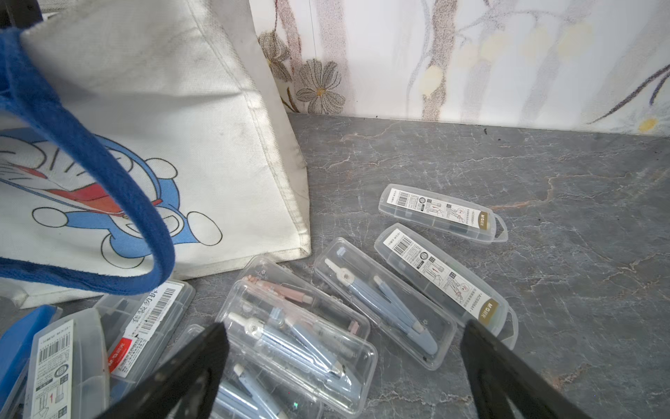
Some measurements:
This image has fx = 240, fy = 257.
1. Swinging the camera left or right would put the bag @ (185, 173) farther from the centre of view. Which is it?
right
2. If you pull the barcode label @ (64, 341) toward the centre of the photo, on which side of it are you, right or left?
right
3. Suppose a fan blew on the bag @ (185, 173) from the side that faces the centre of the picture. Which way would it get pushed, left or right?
left
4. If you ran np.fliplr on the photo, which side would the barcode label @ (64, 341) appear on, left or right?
right
